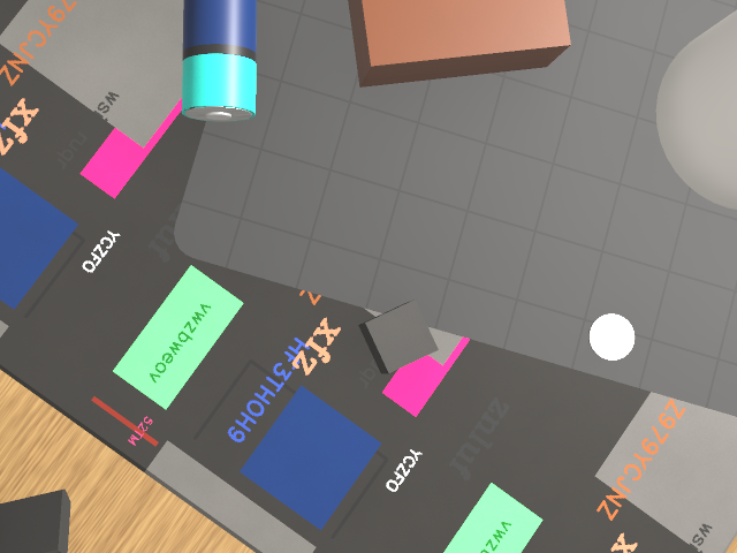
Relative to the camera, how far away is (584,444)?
55.8 centimetres

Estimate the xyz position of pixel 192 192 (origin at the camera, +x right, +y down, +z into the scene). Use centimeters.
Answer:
(-8.0, -3.8, 54.3)

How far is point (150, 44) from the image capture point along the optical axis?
21.52 inches

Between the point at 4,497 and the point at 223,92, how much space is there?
3.414 ft

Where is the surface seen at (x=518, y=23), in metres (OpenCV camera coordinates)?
(0.066, -0.112, 0.530)

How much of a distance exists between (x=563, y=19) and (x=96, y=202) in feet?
0.738

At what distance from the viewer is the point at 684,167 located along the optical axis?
564 millimetres

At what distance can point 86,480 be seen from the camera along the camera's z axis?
4.715ft

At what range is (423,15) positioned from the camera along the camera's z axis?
0.525 metres

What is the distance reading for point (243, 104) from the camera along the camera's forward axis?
0.520 m

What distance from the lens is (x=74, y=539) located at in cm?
142.9

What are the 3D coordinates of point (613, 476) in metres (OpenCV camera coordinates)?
(0.113, 0.093, 0.559)

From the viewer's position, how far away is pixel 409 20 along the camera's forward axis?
524 millimetres

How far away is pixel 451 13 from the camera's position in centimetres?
52.7

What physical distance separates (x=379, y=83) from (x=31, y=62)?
16.0cm

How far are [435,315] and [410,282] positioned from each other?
0.019 metres

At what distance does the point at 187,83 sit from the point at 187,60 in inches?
0.41
